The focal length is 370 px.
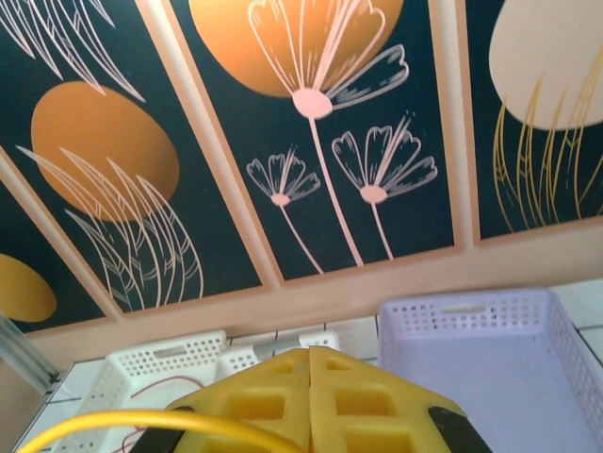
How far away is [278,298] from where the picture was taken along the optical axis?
0.717 metres

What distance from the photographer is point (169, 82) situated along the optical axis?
1.692ft

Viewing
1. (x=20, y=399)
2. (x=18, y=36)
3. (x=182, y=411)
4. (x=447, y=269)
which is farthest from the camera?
(x=20, y=399)

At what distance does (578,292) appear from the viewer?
617mm

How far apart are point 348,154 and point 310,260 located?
207 millimetres

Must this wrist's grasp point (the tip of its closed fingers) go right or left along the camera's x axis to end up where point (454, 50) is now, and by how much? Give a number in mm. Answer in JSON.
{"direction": "right", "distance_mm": 196}

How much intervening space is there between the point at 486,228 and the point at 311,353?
2.004 feet

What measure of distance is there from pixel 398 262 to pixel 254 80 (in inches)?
15.08

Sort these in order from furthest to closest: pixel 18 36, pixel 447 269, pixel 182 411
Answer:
pixel 447 269, pixel 18 36, pixel 182 411

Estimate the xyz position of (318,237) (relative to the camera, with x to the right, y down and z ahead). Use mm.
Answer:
(30, 12, 640)

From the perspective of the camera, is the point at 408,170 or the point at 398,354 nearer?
the point at 408,170

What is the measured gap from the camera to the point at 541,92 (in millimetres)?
498

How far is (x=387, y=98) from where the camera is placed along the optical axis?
20.19 inches

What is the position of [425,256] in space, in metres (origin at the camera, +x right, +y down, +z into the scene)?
(0.217, 0.045, 0.649)

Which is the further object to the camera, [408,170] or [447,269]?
[447,269]

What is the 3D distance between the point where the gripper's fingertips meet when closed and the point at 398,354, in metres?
0.566

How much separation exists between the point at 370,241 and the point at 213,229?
0.271 metres

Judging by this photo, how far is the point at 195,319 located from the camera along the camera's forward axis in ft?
2.483

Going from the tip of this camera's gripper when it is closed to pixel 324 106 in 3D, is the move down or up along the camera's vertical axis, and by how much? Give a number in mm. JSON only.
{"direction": "up", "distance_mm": 209}

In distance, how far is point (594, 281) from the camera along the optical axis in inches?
24.65

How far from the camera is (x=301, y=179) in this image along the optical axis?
1.918 ft

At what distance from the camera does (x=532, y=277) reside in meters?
0.661

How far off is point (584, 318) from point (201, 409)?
69.6cm

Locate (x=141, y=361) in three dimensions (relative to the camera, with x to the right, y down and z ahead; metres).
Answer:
(-0.310, 0.255, 0.719)

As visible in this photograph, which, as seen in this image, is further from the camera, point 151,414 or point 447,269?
point 447,269

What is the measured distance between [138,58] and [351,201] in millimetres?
369

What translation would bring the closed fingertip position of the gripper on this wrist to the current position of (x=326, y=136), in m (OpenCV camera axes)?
(0.035, -0.172, 0.453)
